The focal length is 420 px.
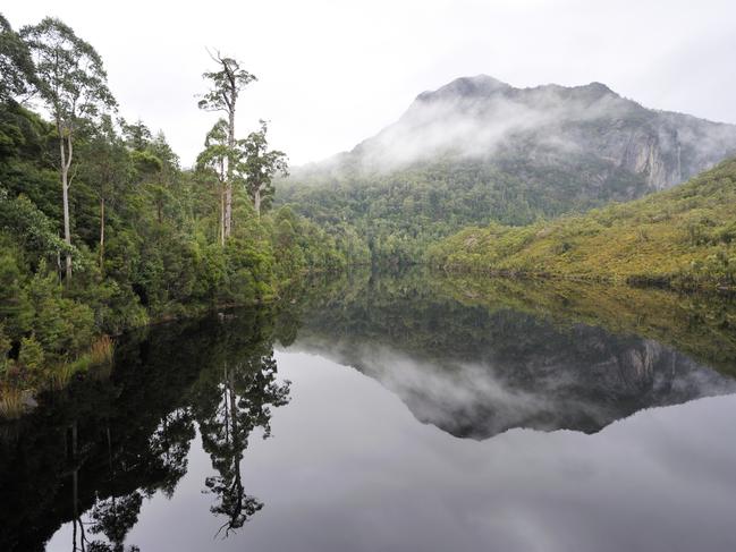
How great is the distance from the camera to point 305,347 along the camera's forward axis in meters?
29.1

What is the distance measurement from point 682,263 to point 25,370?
90.1 m

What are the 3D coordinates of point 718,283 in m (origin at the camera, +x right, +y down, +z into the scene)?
(54.73, 1.24, 65.94)

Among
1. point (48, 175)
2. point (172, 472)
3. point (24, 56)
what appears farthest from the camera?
point (48, 175)

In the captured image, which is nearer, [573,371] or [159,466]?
[159,466]

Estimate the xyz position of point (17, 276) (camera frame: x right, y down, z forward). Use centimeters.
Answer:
(-1238, 0, 1491)

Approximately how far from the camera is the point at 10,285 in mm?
14250

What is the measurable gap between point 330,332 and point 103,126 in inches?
830

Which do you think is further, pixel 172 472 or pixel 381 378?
pixel 381 378

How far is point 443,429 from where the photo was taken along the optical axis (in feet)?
51.9

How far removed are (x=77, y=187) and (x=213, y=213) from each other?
94.4ft

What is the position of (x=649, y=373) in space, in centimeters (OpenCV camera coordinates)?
(1599, 554, 2400)

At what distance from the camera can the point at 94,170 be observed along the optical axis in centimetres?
2350

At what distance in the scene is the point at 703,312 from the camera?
4450 cm

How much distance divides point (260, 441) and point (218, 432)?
5.22ft

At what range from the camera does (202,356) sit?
23266mm

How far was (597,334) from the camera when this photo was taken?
34125 mm

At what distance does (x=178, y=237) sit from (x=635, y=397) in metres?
30.5

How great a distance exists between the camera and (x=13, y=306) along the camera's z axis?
1438cm

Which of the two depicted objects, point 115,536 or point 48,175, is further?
point 48,175

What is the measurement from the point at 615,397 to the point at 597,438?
603 cm

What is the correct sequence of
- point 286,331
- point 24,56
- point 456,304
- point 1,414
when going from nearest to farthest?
1. point 1,414
2. point 24,56
3. point 286,331
4. point 456,304

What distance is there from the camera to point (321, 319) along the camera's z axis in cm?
4125
